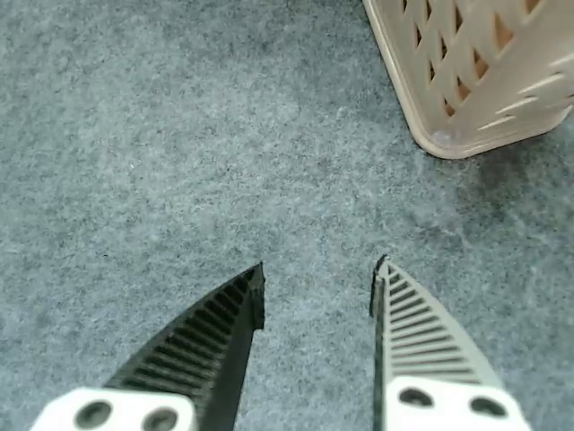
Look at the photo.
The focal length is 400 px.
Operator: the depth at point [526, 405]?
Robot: 6.2 inches
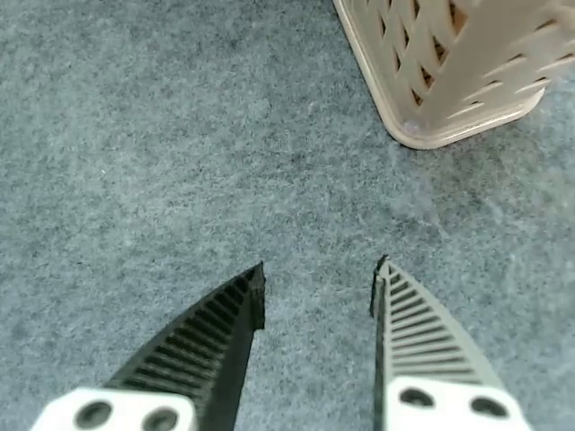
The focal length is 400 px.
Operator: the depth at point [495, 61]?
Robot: 4.4 inches
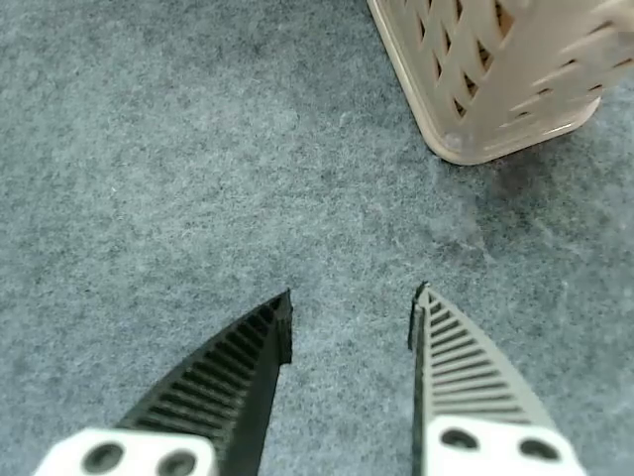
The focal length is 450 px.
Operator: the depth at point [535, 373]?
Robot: 6.3 inches
